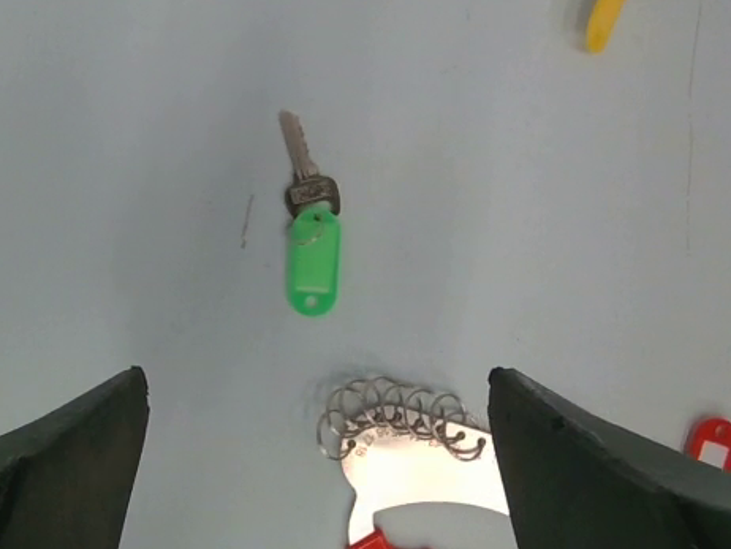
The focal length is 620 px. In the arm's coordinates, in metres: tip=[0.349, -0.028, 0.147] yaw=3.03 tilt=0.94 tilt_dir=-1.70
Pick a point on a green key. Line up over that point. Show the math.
Green key: pixel (312, 238)
Where the gripper would land: (313, 368)
Gap right in the image ≈ 0.000 m
Gap up in the image ≈ 0.058 m
Image right, in the arm's axes = (cos(yaw), sin(yaw)) = (cos(3.03), sin(3.03)) = (-0.994, 0.111)
Image up, in the arm's axes = (-sin(yaw), cos(yaw)) = (-0.111, -0.994)
Move = gap right × image right + gap up × image up = 0.000 × (-0.994, 0.111) + 0.058 × (-0.111, -0.994) = (-0.006, -0.058) m
New position = tip + move = (0.349, -0.028) + (-0.006, -0.058) = (0.343, -0.086) m
Distance to move = √((-0.006)² + (-0.058)²) = 0.058 m
Lined up already (within 0.02 m)? 0.058 ≥ 0.02, so no
